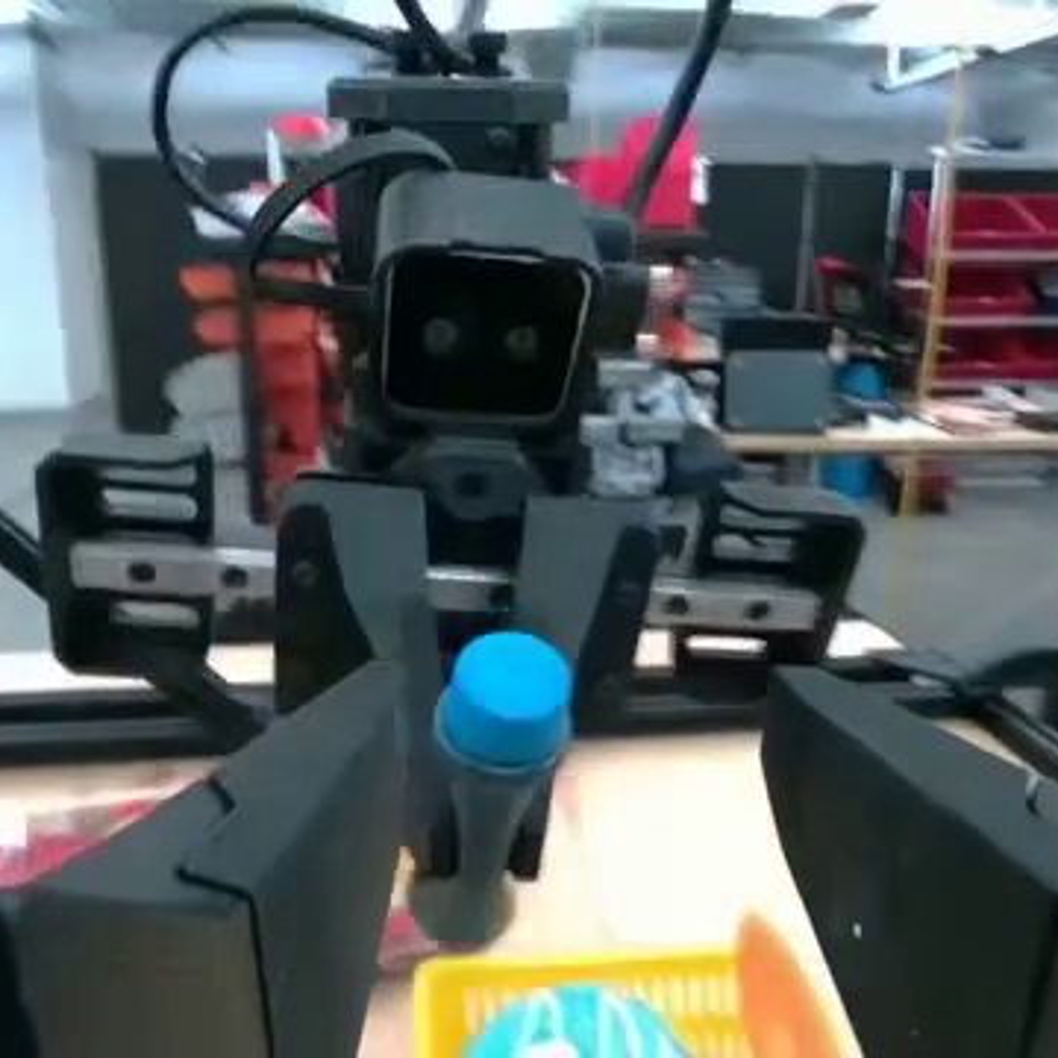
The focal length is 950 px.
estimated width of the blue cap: 1.7 cm.
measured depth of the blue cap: 12.3 cm.
